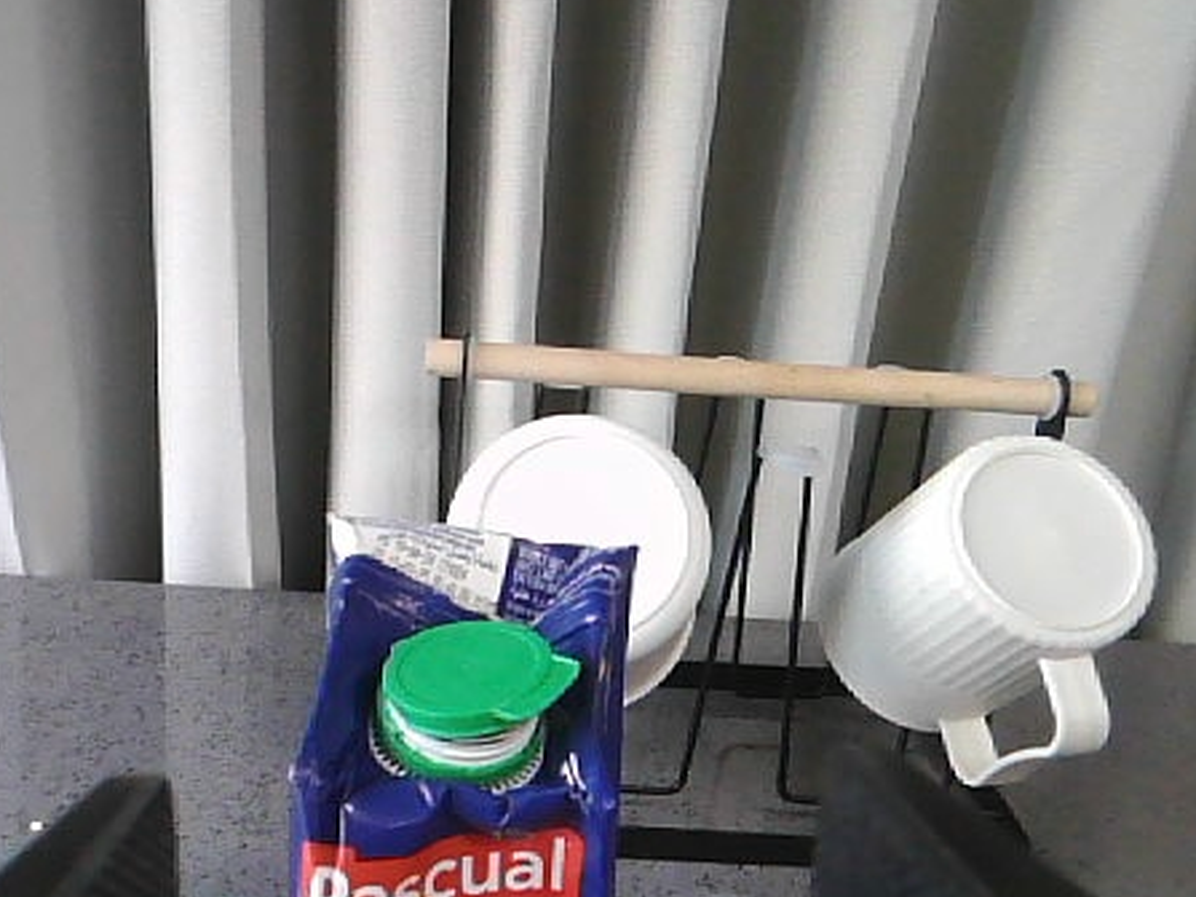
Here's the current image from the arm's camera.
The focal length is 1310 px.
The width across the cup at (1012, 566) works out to 4.5 inches.
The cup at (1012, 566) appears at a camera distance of 16.6 inches.
